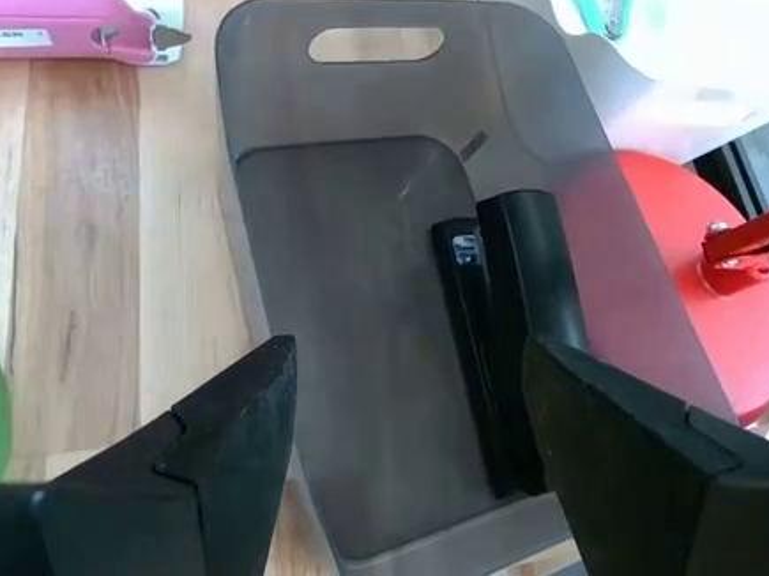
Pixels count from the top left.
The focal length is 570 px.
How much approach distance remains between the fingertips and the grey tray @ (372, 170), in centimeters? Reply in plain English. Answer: 17.6 cm forward.
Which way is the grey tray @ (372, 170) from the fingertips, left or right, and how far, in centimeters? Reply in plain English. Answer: 0.8 cm to the left, roughly.
